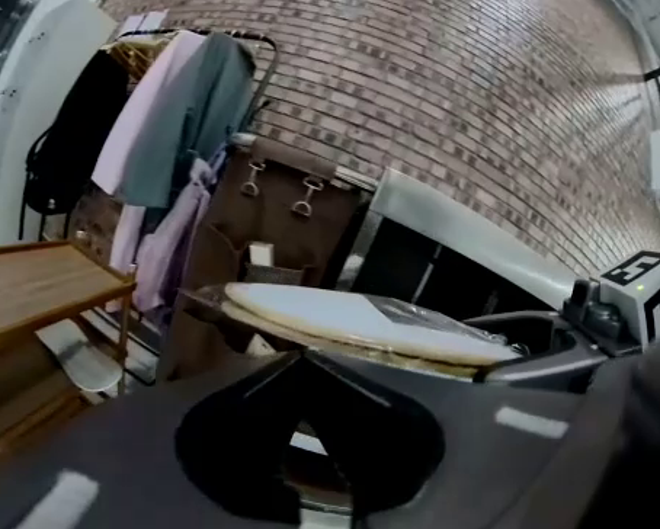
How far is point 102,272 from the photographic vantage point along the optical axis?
355 mm

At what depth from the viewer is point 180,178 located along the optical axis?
0.489 metres

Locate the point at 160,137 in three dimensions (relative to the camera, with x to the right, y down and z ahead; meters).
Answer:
(-0.381, -0.292, 0.363)

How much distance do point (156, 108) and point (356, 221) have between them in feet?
1.763

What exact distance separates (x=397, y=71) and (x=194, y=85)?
2.836ft

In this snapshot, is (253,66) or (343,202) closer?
(343,202)

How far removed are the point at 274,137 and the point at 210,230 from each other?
643 mm

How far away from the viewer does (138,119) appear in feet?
1.133

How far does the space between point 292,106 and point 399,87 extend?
18.69 inches

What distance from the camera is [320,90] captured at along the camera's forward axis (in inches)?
30.73

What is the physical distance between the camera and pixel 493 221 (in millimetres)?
891

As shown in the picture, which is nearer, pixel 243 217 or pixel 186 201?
pixel 243 217

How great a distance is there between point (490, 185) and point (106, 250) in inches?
79.68

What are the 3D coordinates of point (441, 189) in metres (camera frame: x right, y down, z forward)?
(0.475, -0.306, 0.863)

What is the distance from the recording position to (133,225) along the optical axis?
51.7 cm

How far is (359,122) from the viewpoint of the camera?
0.811 meters

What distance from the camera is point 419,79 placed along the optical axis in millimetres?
775

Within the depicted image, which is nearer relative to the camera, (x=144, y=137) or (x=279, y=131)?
(x=144, y=137)

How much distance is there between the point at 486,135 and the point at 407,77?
44.1cm

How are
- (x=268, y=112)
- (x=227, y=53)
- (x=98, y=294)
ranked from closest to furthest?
(x=98, y=294) → (x=227, y=53) → (x=268, y=112)

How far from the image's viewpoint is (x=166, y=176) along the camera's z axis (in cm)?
39.8

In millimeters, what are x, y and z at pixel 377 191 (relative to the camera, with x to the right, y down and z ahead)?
(81, -122, 356)

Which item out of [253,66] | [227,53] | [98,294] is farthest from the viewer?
[253,66]
